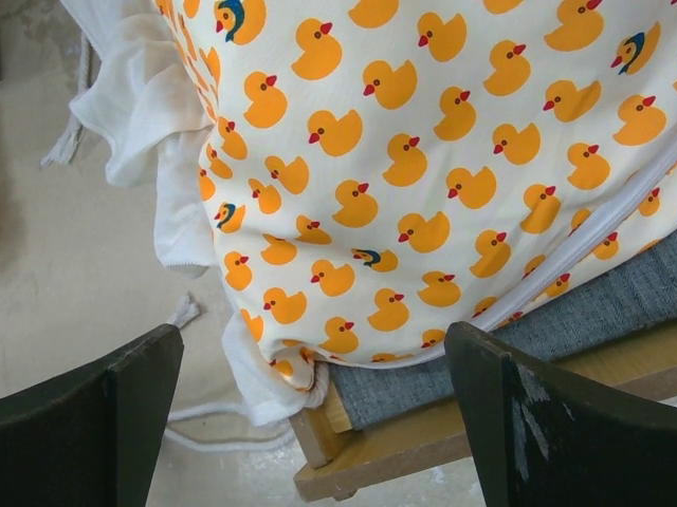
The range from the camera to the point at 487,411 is 116 mm.
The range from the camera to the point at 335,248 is 167 mm.
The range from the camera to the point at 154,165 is 243 mm.
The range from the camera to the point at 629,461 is 64 mm.
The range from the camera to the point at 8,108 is 422 mm.
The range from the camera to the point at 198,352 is 349 mm.
